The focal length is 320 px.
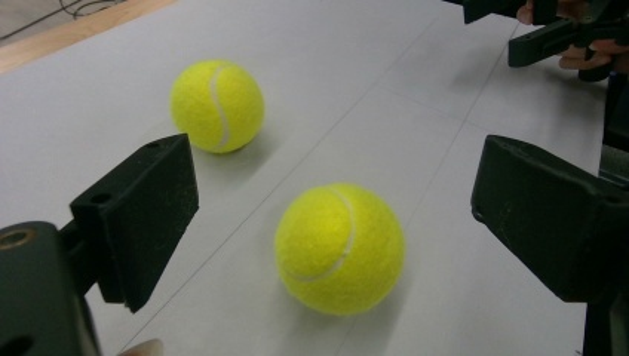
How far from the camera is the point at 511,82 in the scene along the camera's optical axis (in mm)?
339

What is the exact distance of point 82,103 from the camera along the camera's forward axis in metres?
0.283

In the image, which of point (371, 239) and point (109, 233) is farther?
point (371, 239)

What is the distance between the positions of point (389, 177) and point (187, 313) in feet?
0.531

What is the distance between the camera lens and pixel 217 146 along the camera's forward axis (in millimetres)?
224

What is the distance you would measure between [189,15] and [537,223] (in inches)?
17.63

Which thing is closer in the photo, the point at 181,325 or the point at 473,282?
the point at 181,325

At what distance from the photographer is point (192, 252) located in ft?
0.638

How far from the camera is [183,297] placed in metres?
0.176

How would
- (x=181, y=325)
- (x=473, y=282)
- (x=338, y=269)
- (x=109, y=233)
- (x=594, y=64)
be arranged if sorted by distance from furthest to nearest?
(x=594, y=64) → (x=473, y=282) → (x=181, y=325) → (x=338, y=269) → (x=109, y=233)

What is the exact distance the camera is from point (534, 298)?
186 millimetres

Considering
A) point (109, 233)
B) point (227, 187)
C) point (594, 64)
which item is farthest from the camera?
point (594, 64)

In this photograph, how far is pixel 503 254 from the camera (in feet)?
0.668

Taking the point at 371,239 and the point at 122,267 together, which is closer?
the point at 122,267

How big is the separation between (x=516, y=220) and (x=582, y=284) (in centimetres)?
1.9

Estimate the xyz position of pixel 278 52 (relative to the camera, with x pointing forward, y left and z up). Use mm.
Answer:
(357, 38, 139)

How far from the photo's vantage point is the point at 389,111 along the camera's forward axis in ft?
0.971

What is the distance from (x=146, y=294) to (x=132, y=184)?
2.5cm

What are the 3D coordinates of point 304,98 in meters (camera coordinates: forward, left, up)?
(0.303, 0.007, 0.074)

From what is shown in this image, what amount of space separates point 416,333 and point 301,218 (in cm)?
9.0

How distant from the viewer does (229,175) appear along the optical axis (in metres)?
0.236

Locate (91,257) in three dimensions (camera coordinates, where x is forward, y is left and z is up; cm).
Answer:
(6.4, 4.4, -1.6)

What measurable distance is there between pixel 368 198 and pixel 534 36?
192 mm
